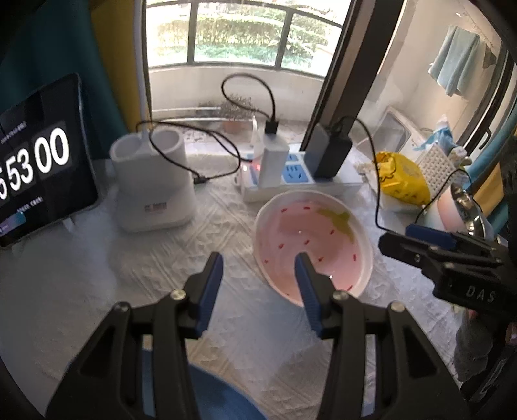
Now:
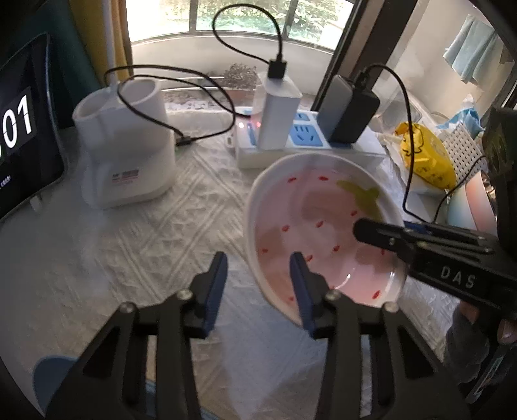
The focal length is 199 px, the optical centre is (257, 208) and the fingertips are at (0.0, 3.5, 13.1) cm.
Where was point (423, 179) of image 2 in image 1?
[398, 199]
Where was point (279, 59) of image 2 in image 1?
[273, 120]
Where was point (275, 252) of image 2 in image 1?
[274, 263]
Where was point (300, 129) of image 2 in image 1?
[291, 169]
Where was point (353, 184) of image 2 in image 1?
[329, 211]
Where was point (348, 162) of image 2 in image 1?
[325, 195]
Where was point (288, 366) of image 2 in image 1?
[287, 349]
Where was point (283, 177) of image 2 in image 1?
[278, 208]
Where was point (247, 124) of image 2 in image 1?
[249, 167]
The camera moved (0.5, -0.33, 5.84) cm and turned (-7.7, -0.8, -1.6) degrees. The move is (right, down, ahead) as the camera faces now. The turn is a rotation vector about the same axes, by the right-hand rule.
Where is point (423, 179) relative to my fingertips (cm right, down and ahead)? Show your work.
Match in image 1: (398, 199)
Lens distortion: too large to triangulate
Depth by eye ≈ 20.1 cm
Right of the camera ≈ 23.1 cm
Down from the camera ≈ -4.0 cm
From the fingertips = (right, down, depth) - fingertips = (23.1, -4.0, 20.1) - (0.0, 3.5, 13.1) = (23.1, -7.5, 7.0) cm
Between the fingers? no
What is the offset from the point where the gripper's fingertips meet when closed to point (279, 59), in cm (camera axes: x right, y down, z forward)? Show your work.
Match in image 1: (273, 120)
Lens distortion: too large to triangulate
Depth by eye ≈ 12.1 cm
Right of the camera ≈ 1.8 cm
Down from the camera ≈ -11.5 cm
From the fingertips = (right, down, depth) - fingertips = (1.8, -11.5, 12.1) - (0.0, 3.5, 13.1) = (1.8, -15.0, -1.0) cm
Between the fingers? no
